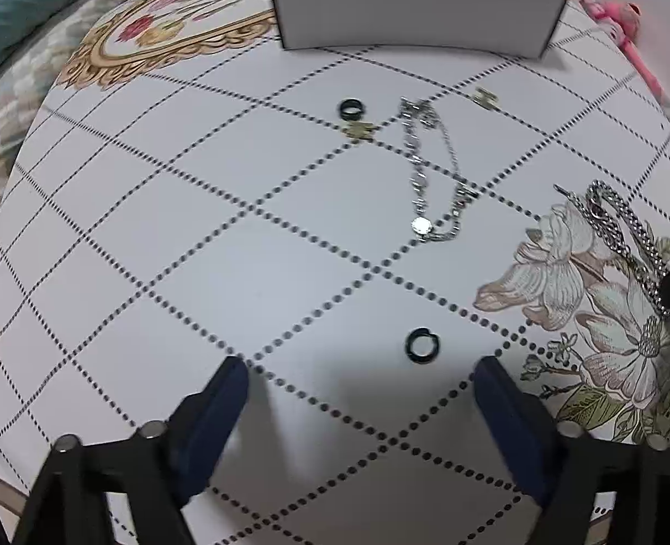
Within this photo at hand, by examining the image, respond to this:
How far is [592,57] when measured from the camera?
0.171 metres

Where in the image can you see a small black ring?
(423,345)

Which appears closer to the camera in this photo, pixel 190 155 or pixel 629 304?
pixel 629 304

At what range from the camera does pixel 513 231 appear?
13.4cm

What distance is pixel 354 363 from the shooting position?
12.4 cm

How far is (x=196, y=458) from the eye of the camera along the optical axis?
7.0cm

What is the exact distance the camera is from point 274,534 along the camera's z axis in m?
0.106

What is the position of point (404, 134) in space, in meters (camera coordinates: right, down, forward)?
(0.033, -0.067, 0.153)

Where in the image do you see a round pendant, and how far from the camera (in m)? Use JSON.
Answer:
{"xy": [422, 226], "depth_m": 0.138}

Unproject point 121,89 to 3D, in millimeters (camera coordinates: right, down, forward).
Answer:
(-163, -134, 191)

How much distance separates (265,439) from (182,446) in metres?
0.057

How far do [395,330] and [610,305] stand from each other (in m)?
0.104

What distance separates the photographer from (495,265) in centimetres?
13.1

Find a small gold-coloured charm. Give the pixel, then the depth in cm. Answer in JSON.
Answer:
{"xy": [361, 130], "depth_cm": 15.6}

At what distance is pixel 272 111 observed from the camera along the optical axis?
16.5 cm

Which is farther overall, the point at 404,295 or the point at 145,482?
the point at 404,295

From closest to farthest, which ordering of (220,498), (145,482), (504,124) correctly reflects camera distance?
(145,482) < (220,498) < (504,124)

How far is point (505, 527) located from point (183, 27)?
1.260 ft

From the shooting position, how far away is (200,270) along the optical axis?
0.141 meters

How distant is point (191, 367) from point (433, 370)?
9.6 cm
